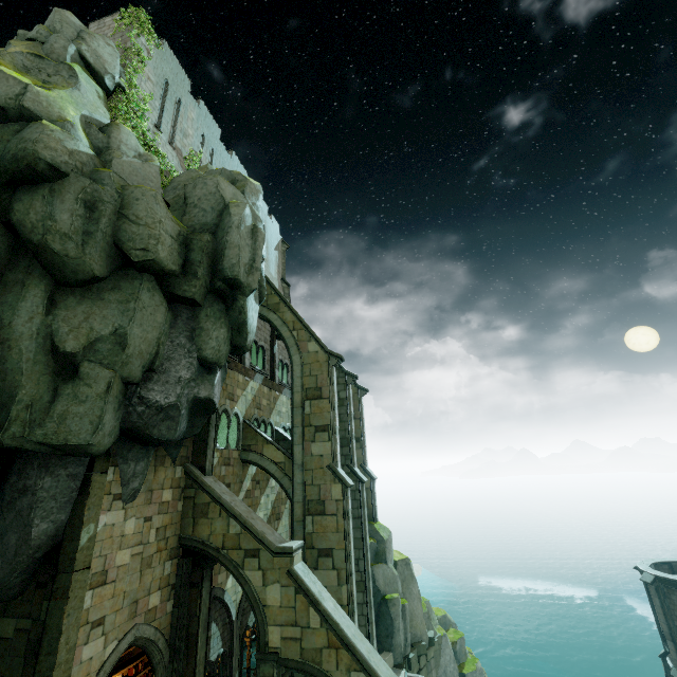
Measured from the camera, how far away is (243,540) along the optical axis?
472 inches

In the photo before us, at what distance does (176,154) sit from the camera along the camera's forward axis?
17.7 metres

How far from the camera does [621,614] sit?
225 feet

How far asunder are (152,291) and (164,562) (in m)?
9.31

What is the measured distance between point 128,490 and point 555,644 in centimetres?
8999

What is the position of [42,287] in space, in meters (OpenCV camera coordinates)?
(-8.24, -1.43, 9.43)

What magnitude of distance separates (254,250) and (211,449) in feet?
27.3

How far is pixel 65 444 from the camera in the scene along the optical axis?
8.83 metres

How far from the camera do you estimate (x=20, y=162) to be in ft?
29.5

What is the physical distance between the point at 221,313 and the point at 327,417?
24.9 ft

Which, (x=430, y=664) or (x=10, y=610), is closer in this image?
(x=10, y=610)

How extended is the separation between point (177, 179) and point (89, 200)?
6.65 m

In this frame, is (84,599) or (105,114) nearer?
(84,599)

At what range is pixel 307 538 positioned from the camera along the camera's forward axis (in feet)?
50.4

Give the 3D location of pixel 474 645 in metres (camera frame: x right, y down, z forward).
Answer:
(26.13, 59.06, 65.06)

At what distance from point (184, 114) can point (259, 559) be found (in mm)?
22251

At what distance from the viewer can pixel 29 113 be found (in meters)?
9.70

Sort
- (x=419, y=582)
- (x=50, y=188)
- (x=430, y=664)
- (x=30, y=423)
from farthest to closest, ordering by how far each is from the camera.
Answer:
(x=419, y=582), (x=430, y=664), (x=50, y=188), (x=30, y=423)

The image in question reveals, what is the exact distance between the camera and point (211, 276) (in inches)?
494

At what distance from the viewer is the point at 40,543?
8898 millimetres

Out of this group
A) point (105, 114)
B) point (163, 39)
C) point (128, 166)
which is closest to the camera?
point (128, 166)

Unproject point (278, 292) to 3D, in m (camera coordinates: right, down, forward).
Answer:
(-3.57, -2.75, 20.22)

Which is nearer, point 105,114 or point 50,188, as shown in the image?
point 50,188
